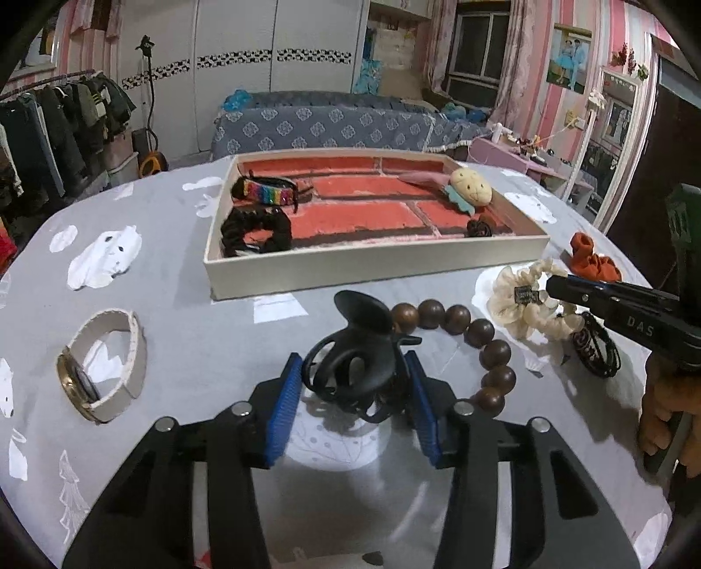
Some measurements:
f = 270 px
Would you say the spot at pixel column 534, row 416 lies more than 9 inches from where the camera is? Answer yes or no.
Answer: no
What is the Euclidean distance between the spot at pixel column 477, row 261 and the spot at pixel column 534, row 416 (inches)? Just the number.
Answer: 5.6
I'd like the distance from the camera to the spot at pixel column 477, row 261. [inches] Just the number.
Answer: 8.8
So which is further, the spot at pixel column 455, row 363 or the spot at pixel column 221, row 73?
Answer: spot at pixel column 221, row 73
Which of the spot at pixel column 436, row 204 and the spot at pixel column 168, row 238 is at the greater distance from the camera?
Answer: spot at pixel column 436, row 204
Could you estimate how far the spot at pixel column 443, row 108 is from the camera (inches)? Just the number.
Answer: 95.1
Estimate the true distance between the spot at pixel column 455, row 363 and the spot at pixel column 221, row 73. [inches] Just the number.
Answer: 137.6
